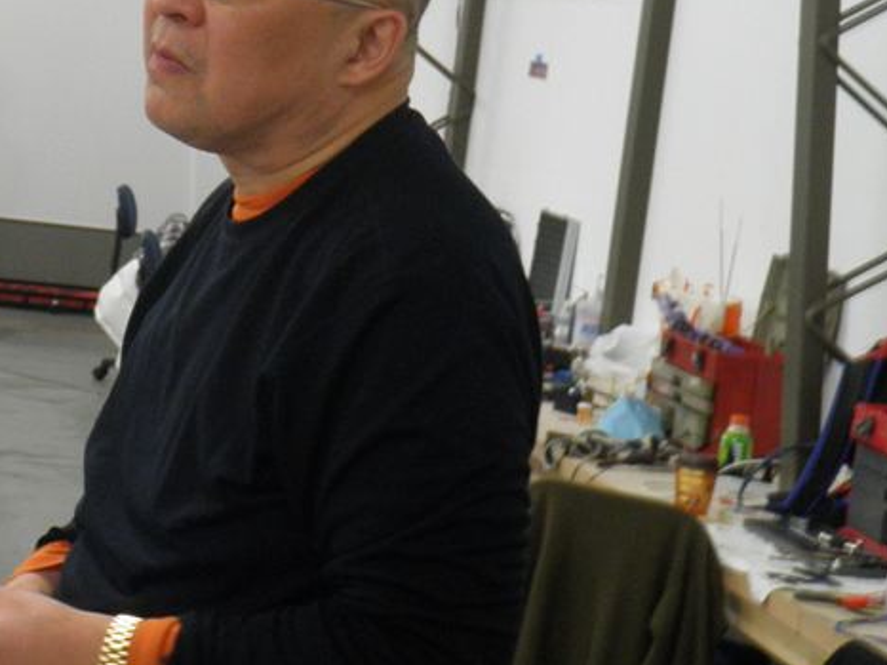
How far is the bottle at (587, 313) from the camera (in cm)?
805.7
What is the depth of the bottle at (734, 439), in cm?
610.2
